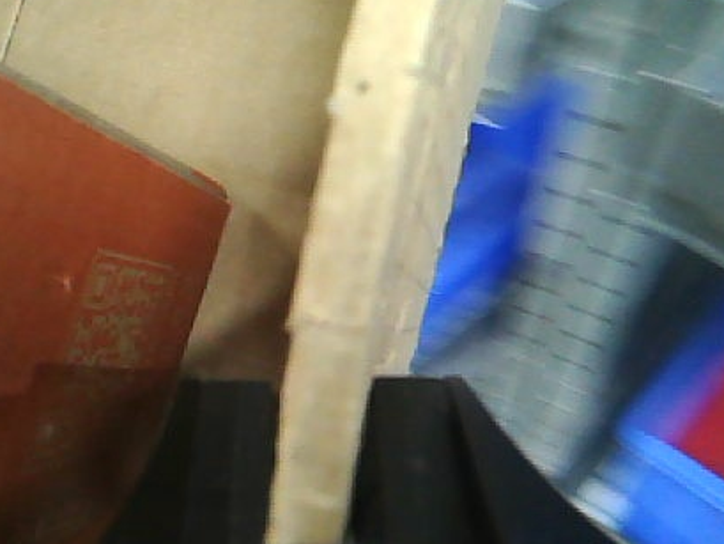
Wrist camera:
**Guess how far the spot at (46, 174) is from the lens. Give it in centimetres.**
Around 14.8 centimetres.

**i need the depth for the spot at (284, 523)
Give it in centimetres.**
Around 9.0 centimetres.

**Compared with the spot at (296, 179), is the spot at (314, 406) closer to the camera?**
Yes.

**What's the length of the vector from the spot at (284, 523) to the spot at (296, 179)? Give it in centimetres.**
Around 18.2 centimetres.

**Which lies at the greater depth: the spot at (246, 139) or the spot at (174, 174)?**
The spot at (246, 139).

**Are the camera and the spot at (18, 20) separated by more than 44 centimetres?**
No.

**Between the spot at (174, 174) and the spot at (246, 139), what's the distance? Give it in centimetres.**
Around 7.5 centimetres.

